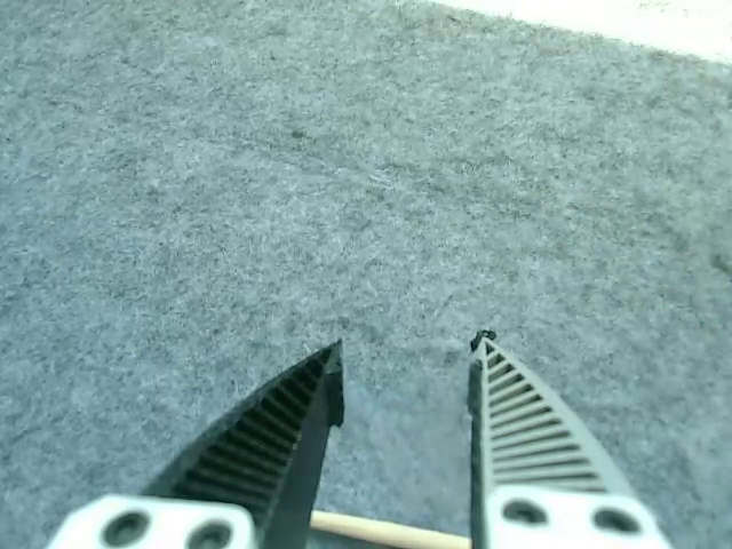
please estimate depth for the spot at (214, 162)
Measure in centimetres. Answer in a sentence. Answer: The depth of the spot at (214, 162) is 21.5cm.
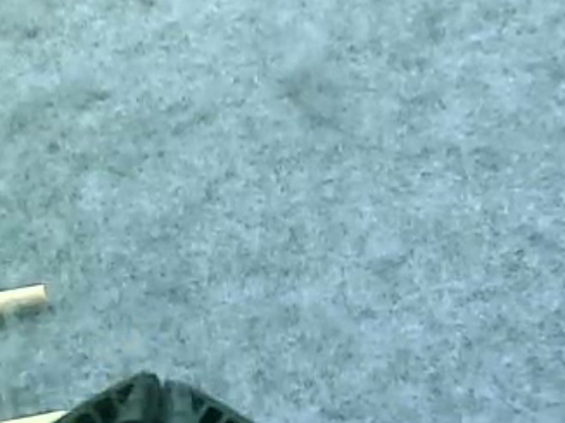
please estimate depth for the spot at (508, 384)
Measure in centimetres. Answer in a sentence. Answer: The depth of the spot at (508, 384) is 16.9cm.
